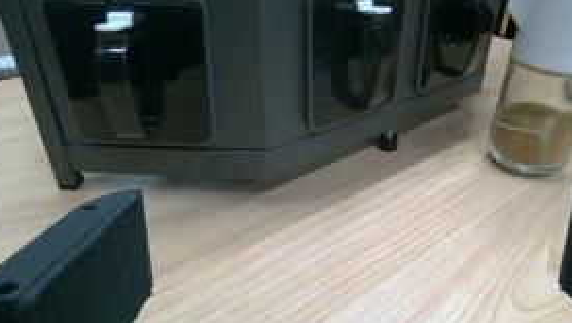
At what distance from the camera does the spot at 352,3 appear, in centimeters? 28.8 cm
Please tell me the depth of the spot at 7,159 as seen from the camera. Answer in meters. 0.356 m
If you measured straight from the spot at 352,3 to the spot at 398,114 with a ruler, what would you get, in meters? 0.119 m
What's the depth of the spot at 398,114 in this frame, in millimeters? 376 mm
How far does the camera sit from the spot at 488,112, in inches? 18.9 in
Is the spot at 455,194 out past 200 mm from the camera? Yes
